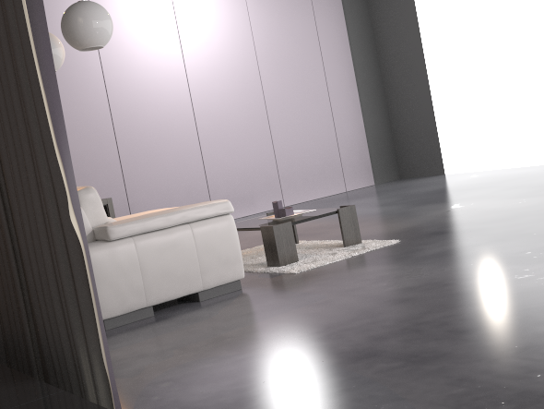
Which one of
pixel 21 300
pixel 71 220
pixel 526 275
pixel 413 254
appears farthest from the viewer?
pixel 413 254

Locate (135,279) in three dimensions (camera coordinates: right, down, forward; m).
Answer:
(-0.72, 0.39, 4.38)

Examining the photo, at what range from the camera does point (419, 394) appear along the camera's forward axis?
240 centimetres

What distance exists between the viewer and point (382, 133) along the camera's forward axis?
36.1 feet

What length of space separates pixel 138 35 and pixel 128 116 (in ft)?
3.03

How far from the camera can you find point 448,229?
558 cm

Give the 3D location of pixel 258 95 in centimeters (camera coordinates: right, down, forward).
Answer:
(-16, -132, 991)

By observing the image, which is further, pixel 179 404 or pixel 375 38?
pixel 375 38

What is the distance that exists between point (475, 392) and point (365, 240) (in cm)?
342

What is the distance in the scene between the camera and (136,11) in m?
9.07

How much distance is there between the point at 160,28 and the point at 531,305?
22.6ft

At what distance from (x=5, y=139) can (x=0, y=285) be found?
64 cm

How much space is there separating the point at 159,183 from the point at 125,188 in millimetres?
398

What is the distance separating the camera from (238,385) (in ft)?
9.40

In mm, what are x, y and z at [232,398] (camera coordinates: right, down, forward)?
(-128, 639, 2728)

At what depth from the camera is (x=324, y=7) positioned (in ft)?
34.5

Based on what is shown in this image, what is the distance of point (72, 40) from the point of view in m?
4.86

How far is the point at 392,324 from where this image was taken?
3285mm

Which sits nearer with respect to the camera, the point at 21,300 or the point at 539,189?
the point at 21,300

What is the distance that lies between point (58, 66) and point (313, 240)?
229cm

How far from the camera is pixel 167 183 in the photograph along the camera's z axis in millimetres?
9196

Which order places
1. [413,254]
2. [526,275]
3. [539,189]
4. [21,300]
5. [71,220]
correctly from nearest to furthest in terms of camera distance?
[71,220] < [21,300] < [526,275] < [413,254] < [539,189]

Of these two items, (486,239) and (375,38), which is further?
(375,38)
